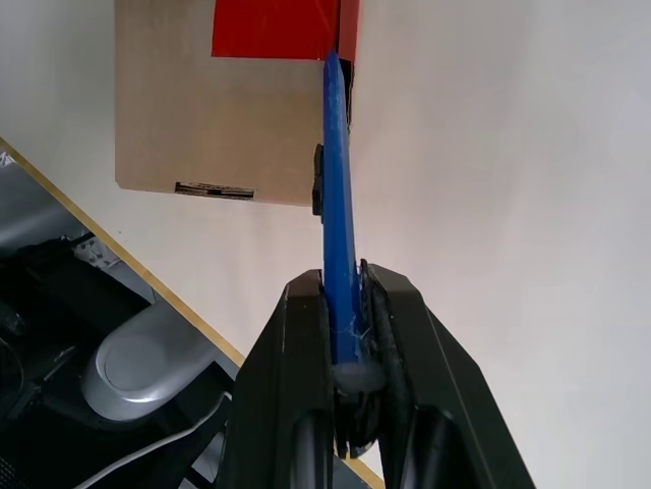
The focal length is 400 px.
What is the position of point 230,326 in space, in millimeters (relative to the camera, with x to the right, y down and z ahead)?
(-52, 49, 237)

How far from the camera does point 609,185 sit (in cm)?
18.6

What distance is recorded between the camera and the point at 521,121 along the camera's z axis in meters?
0.188

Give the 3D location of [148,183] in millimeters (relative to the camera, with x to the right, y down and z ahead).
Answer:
(-69, -24, 161)

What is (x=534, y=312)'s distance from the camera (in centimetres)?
20.0

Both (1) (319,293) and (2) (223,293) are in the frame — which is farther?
(2) (223,293)

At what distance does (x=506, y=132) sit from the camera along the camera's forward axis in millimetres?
190

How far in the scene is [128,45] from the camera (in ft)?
0.496

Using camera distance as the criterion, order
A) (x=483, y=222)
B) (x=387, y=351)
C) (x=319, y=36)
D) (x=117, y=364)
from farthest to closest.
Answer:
(x=117, y=364)
(x=483, y=222)
(x=319, y=36)
(x=387, y=351)

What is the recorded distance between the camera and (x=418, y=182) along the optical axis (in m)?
0.200

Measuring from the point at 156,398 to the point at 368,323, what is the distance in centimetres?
35.6

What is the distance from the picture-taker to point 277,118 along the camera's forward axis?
146mm

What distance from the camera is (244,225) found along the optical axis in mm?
225

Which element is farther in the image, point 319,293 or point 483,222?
point 483,222

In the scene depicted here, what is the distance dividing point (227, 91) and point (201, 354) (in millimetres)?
326

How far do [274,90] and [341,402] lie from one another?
4.51 inches

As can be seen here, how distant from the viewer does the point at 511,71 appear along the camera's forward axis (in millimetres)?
185

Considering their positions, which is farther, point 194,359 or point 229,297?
point 194,359

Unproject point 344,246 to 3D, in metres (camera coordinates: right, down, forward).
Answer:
(0.005, 0.001, 0.087)

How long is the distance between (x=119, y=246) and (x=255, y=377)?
0.201 m

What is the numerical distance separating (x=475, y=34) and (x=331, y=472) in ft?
0.637

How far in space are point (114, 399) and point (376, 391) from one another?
0.379 m

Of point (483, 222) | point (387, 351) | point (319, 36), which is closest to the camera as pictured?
point (387, 351)
